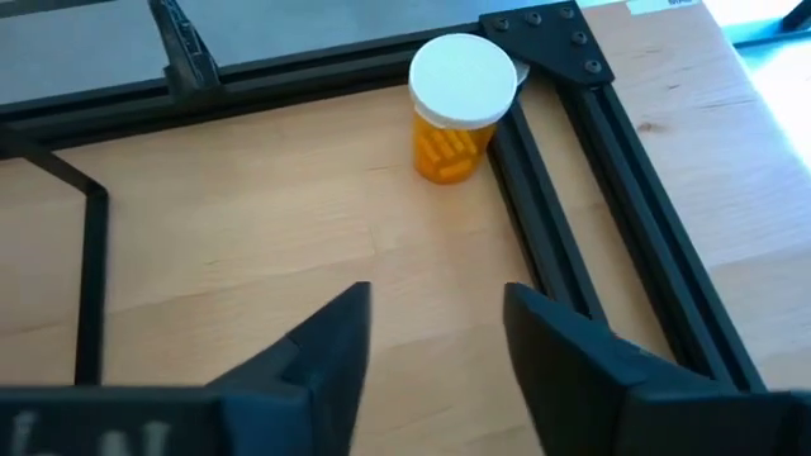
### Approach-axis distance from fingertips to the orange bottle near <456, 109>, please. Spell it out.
eight centimetres

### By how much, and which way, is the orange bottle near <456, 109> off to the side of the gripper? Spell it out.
one centimetre to the right

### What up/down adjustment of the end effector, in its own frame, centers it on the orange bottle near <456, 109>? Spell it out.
four centimetres up

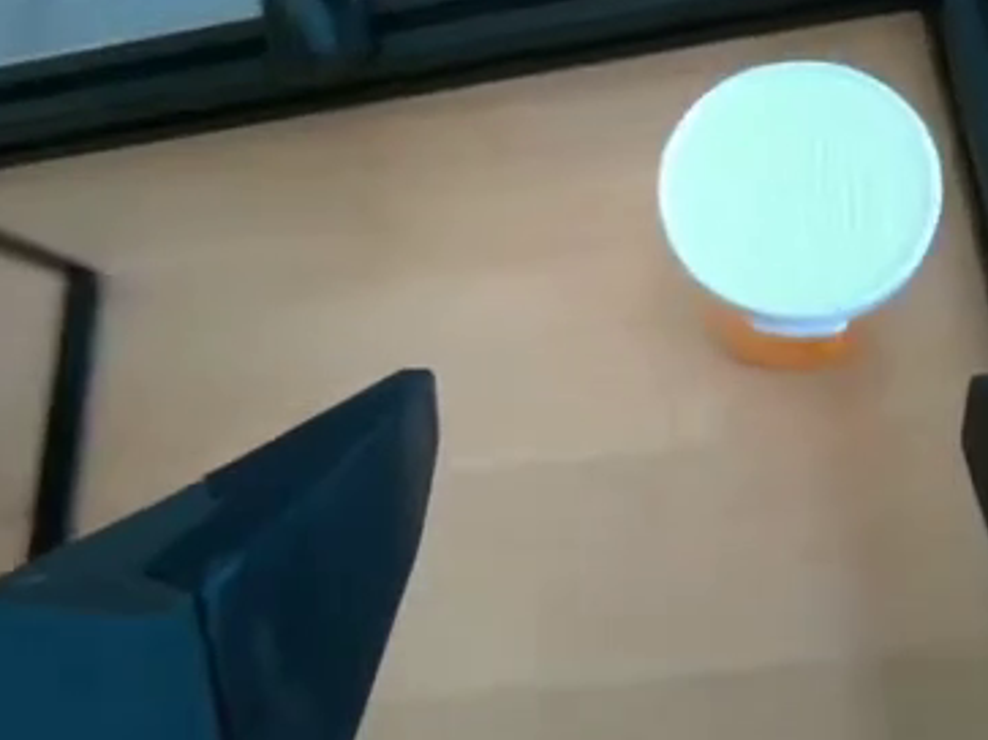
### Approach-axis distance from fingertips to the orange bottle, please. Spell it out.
four centimetres

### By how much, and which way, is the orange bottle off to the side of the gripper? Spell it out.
two centimetres to the right

